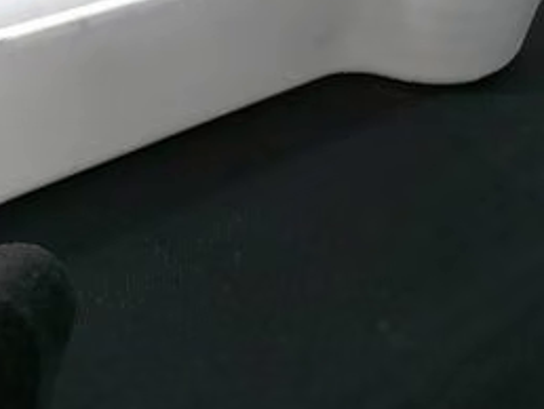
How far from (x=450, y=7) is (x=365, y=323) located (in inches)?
3.38

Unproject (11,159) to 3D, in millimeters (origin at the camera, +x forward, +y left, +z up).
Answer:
(177, 53, 9)

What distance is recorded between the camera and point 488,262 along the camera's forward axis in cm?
20.1

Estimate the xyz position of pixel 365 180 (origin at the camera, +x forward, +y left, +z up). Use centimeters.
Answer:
(21.8, -2.4, 0.6)

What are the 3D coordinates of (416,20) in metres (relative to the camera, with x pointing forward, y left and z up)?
(0.221, -0.038, 0.048)

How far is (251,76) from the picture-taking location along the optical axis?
0.680 feet

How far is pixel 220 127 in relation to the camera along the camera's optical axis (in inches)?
8.93

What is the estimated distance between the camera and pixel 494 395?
6.93 inches

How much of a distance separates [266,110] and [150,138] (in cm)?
4.5

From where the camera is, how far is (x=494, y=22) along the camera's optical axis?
0.222 metres

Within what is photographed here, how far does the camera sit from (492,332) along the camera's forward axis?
0.615 feet

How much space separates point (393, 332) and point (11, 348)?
0.116 m

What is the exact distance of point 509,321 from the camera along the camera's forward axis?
7.47 inches

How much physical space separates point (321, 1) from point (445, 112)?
55 mm

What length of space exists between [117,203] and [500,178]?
0.098 meters

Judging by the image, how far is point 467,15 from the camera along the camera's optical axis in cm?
21.8

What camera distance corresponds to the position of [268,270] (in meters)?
0.194
